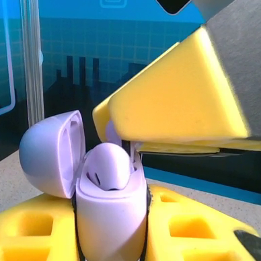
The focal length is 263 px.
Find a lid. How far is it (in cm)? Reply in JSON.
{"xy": [52, 152], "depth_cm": 6.9}
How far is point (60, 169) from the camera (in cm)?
6.9
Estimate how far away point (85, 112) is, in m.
0.813
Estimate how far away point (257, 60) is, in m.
0.078
